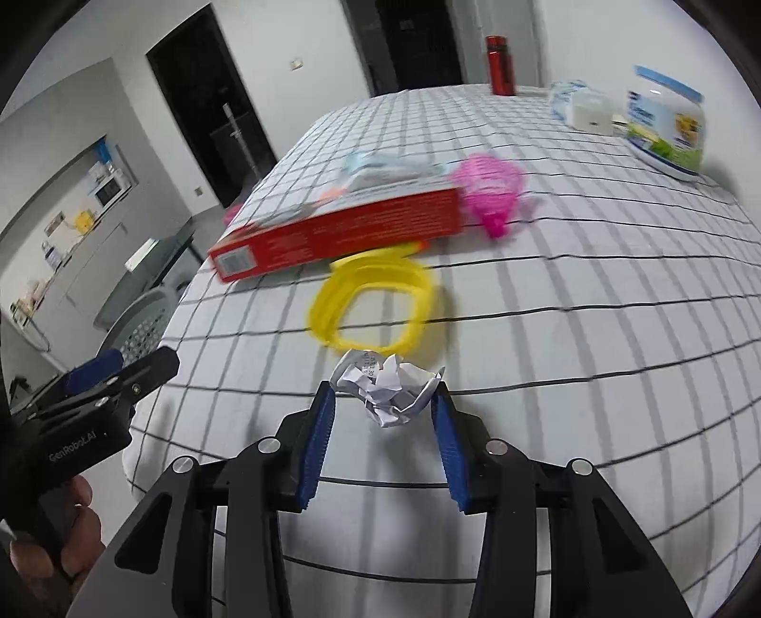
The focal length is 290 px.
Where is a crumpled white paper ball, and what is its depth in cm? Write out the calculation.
Location: (391, 391)
Endpoints: (331, 378), (429, 401)
Span in the image = sqrt((429 - 331)^2 + (401 - 378)^2) = 101 px
Physical span: about 4.0 cm
Depth = focal length * physical span / span in the image = 290 * 4.0 / 101 = 11.5 cm
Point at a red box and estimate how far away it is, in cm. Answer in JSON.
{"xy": [343, 233], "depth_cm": 20.2}
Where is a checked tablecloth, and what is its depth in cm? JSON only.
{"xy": [595, 304], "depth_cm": 14.9}
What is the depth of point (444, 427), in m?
0.092
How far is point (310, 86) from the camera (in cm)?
159.6
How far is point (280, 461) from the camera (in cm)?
7.1
